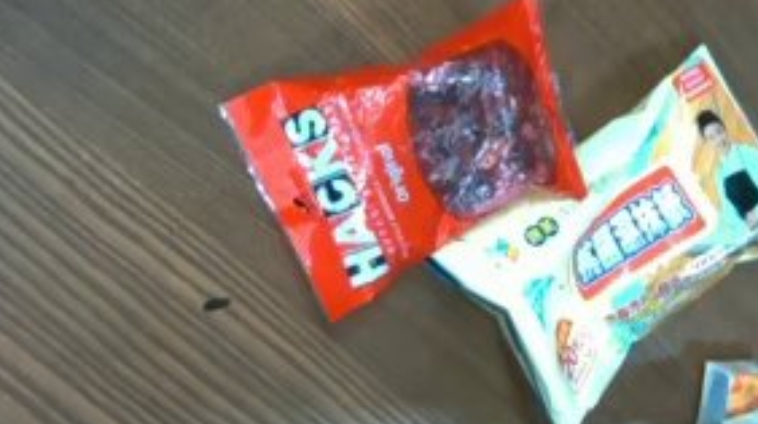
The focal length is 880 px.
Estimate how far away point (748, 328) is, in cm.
56.8
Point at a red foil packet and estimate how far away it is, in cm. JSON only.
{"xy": [396, 151], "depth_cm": 41.0}
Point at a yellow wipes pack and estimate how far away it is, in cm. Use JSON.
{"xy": [587, 267], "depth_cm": 47.1}
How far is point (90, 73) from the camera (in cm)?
37.8
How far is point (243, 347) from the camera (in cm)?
41.9
